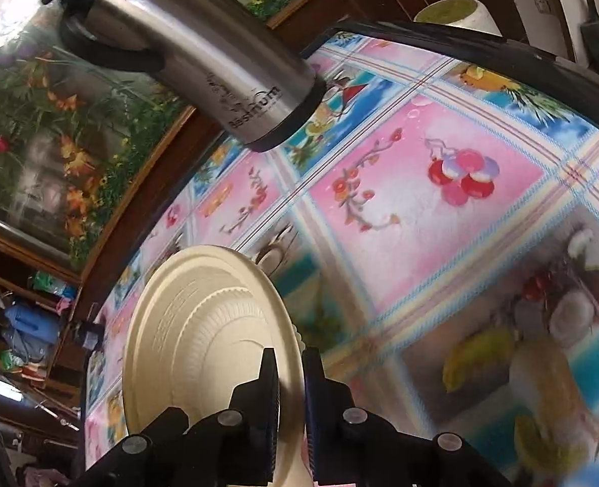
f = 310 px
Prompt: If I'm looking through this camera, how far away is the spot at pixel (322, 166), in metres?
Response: Depth: 0.248 m.

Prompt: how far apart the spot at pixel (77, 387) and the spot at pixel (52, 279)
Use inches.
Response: Just about 40.3 in.

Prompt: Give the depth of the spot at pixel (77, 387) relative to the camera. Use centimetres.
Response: Around 158.5 cm.

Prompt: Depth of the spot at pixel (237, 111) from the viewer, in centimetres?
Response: 28.6 cm from the camera.

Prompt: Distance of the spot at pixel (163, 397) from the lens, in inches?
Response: I'd say 6.6 in.

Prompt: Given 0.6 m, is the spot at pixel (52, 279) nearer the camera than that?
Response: no

